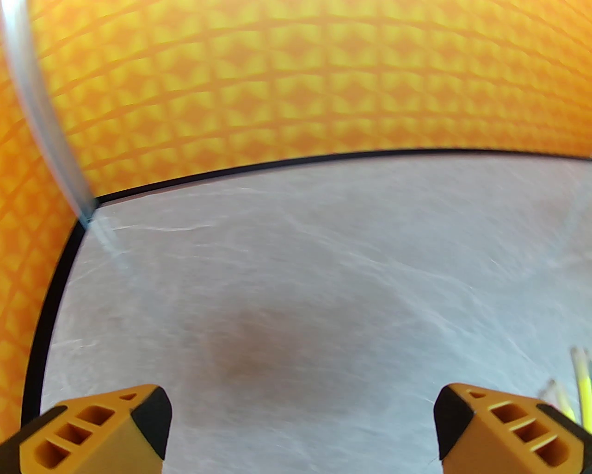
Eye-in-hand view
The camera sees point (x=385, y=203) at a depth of 15in.
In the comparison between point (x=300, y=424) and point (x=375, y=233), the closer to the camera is point (x=300, y=424).
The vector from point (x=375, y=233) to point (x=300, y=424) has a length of 9in.
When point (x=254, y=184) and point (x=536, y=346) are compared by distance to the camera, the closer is point (x=536, y=346).
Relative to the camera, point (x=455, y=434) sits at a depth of 3in.
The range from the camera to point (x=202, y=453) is 8in.
